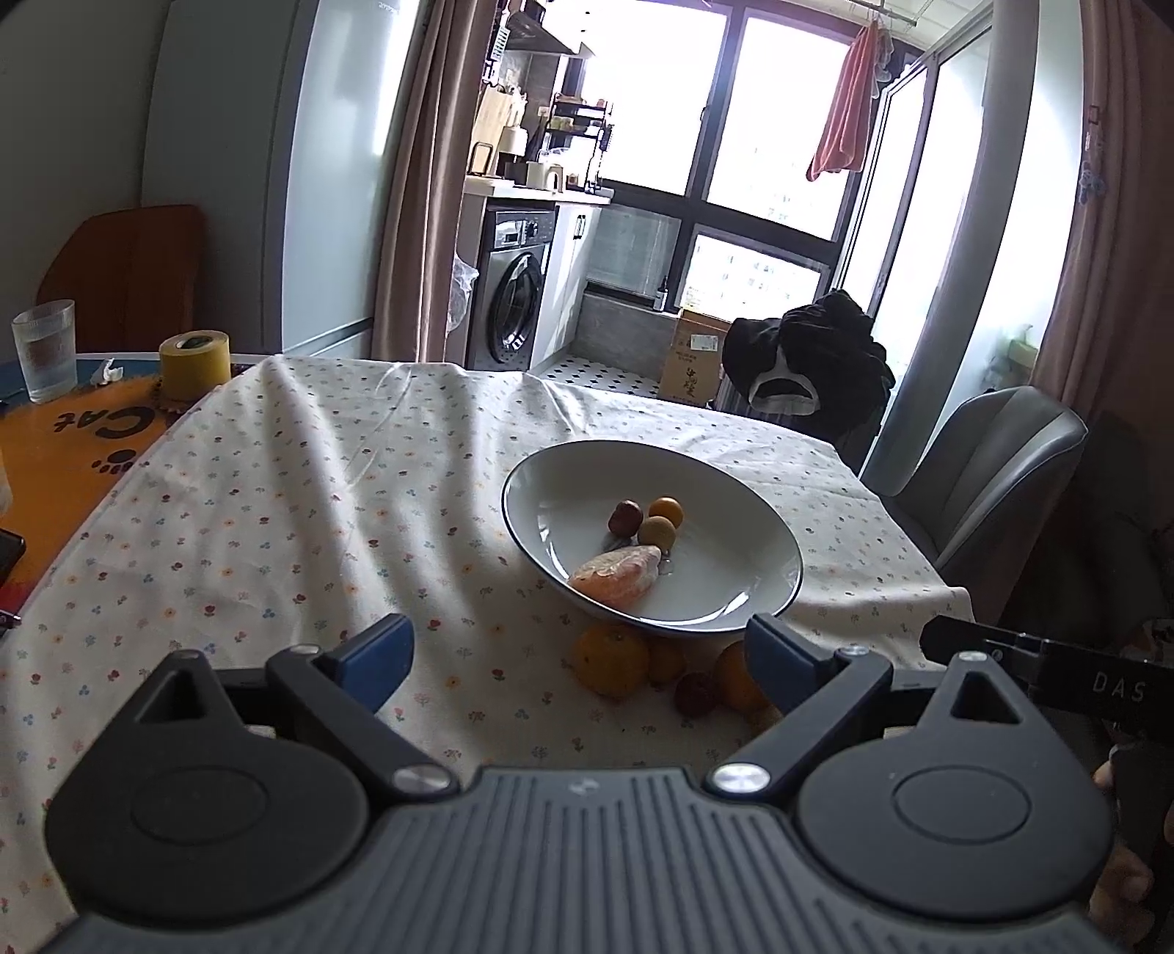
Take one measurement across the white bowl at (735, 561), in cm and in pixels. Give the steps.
True size ≈ 20.0 cm
Edges: (503, 500), (801, 576)
Size in the image = √((801 - 503)² + (576 - 500)²) = 308 px
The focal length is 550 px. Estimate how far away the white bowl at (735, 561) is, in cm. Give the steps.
Distance from the camera = focal length · true size / size in the image = 550 · 20.0 / 308 = 35.7 cm
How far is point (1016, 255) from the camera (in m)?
0.935
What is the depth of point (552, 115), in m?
2.379
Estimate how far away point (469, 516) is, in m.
0.372
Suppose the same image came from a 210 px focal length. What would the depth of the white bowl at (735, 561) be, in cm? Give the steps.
Distance from the camera = focal length · true size / size in the image = 210 · 20.0 / 308 = 13.6 cm
